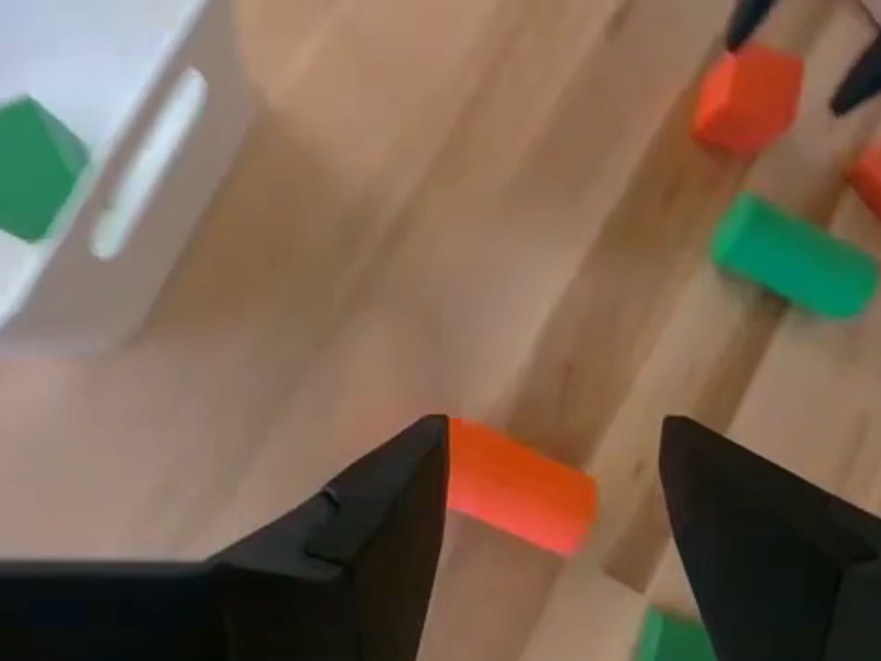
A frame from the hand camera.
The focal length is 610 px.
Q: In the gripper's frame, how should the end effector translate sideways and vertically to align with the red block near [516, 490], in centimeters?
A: Left: 0.9 cm, down: 6.3 cm
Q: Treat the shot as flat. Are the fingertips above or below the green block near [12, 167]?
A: Below
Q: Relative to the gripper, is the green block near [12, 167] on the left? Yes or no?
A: Yes
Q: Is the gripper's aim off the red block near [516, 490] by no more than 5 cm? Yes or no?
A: No
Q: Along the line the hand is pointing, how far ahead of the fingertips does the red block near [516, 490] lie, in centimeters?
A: 8.0 cm
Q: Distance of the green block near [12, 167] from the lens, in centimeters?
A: 18.5 cm
